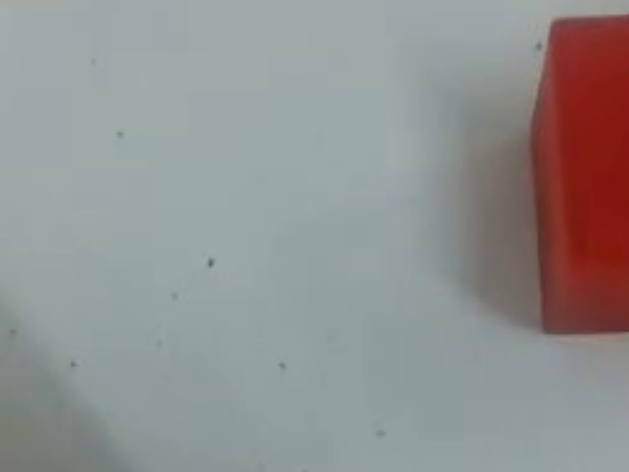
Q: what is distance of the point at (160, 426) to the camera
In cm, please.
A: The range from the camera to the point at (160, 426) is 32 cm.
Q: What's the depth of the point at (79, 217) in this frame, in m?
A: From the viewpoint of this photo, the point at (79, 217) is 0.34 m away.
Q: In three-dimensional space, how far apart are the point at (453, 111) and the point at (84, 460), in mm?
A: Going straight from the point at (453, 111) to the point at (84, 460) covers 112 mm.
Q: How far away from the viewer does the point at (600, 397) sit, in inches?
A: The point at (600, 397) sits 12 in from the camera.
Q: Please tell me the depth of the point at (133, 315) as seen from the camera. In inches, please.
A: The distance between the lens and the point at (133, 315) is 13 in.
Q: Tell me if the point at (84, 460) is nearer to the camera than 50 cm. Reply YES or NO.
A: YES
